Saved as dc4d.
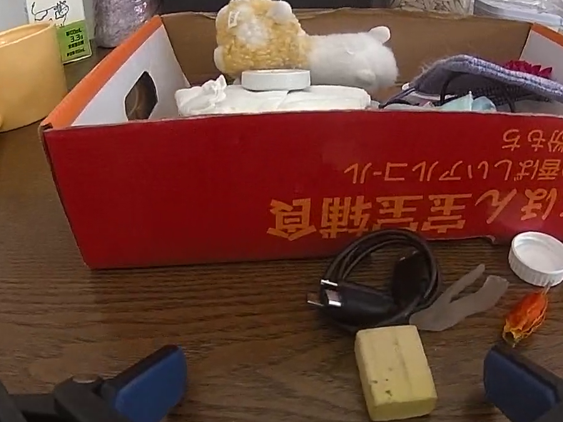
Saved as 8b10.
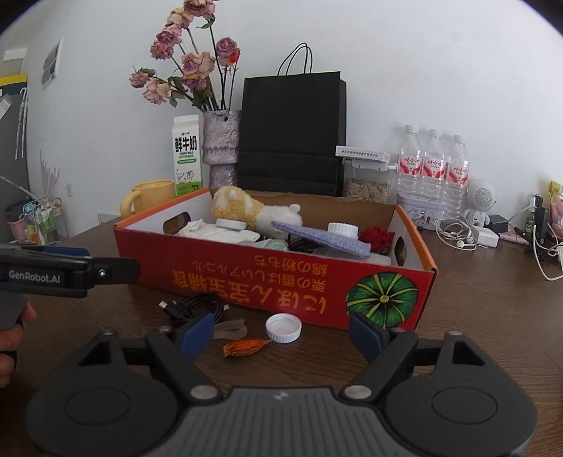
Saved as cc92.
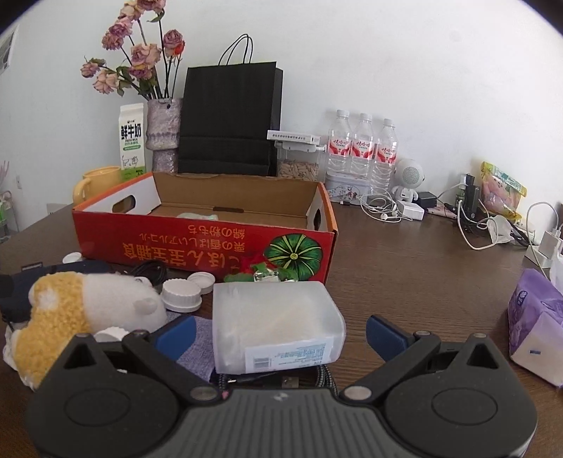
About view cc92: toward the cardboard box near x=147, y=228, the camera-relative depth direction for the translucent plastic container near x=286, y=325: farther
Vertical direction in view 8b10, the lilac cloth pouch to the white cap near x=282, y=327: down.
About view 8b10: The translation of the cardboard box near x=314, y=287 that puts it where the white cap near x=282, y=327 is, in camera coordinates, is 1.0 inches to the left, 1.4 inches down and 0.3 inches forward.
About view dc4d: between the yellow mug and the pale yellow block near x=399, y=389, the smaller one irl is the pale yellow block.
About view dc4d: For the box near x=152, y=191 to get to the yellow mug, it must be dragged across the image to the left.
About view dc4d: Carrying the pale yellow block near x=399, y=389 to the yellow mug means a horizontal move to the left in the frame.
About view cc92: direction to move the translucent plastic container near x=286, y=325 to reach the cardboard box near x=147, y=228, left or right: left
